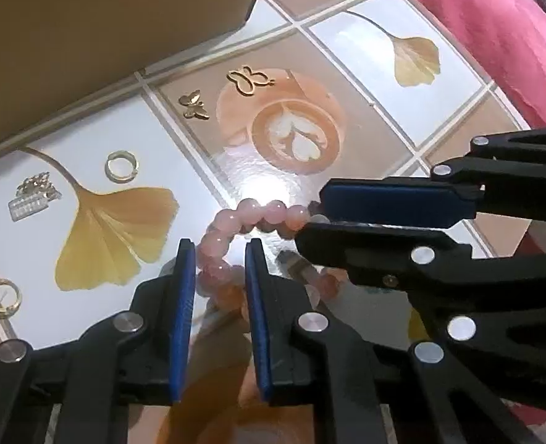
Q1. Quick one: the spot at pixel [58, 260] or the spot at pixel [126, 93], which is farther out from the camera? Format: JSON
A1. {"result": "spot at pixel [126, 93]"}

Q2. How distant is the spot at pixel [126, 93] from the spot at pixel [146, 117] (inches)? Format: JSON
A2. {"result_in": 0.6}

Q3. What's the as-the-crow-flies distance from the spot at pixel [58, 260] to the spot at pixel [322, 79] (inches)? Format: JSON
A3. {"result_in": 5.9}

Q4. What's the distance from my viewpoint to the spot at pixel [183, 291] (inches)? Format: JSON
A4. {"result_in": 3.7}

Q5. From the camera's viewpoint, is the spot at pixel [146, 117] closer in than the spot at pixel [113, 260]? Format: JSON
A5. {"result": false}

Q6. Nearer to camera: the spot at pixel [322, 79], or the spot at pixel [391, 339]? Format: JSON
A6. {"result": "spot at pixel [391, 339]"}

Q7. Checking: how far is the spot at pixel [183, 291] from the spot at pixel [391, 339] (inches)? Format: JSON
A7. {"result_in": 3.6}

